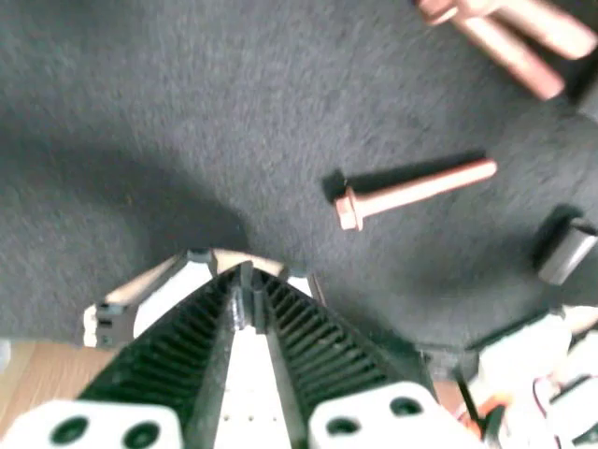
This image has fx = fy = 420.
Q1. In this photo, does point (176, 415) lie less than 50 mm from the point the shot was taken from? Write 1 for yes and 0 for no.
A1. 0

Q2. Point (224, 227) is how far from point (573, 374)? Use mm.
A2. They're about 245 mm apart.

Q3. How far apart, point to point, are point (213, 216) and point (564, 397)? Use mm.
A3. About 254 mm, straight-line.

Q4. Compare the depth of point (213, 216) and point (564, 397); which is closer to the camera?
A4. point (213, 216)

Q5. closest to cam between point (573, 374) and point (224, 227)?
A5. Point (224, 227) is closer to the camera.

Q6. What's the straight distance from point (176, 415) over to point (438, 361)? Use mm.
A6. 233 mm or so.

